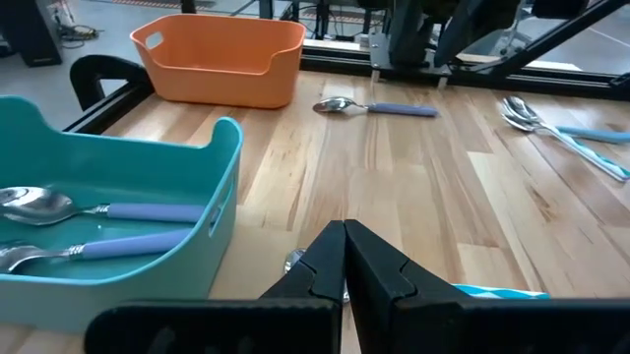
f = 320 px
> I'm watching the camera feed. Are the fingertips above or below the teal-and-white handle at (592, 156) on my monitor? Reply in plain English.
In the image, the fingertips are below the teal-and-white handle at (592, 156).
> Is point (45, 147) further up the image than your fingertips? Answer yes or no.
Yes.
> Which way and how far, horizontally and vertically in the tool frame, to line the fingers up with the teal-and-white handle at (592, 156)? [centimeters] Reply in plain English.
To line the gripper up with the teal-and-white handle at (592, 156) in its own frame, it should move 30.7 centimeters right and 4.3 centimeters down.
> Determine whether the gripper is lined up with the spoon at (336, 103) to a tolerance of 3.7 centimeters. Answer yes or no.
yes
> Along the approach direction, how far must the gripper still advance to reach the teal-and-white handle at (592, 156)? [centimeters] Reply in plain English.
25.7 centimeters or so.
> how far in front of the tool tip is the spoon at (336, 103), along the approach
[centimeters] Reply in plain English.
Close to 33.8 centimeters.
